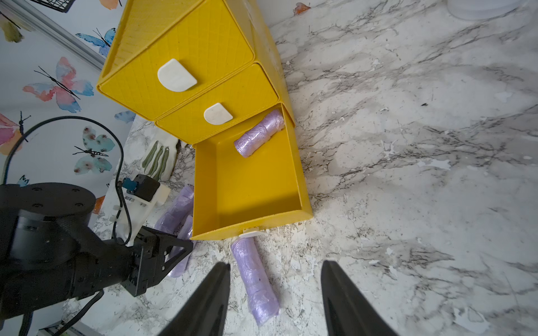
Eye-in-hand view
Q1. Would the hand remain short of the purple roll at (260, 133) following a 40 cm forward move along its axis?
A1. no

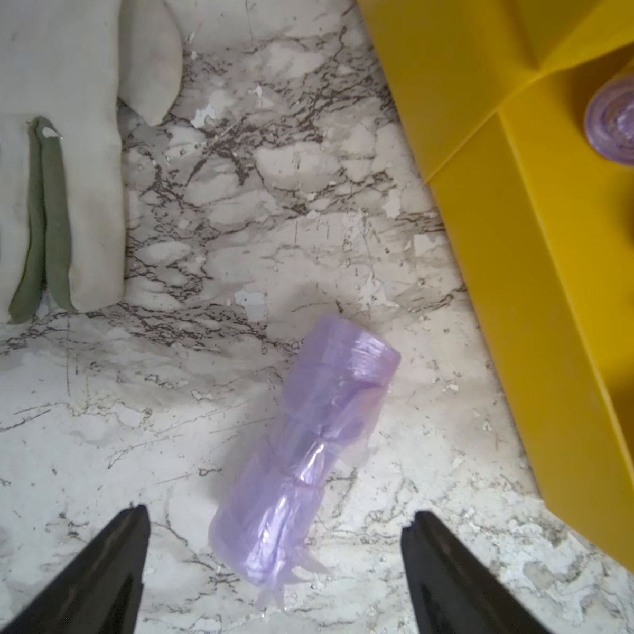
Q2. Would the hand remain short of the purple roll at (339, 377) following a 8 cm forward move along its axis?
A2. no

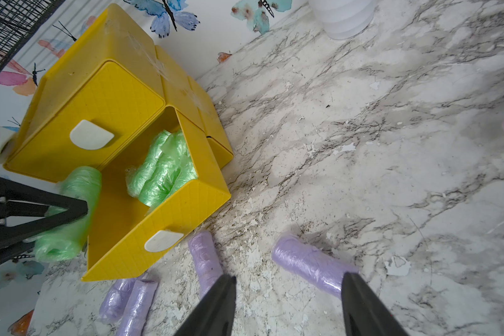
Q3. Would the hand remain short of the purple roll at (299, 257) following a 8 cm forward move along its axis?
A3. yes

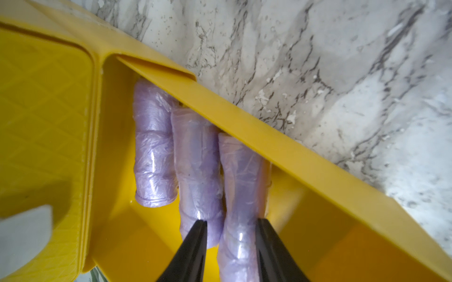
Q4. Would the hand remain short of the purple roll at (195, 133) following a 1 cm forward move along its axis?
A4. yes

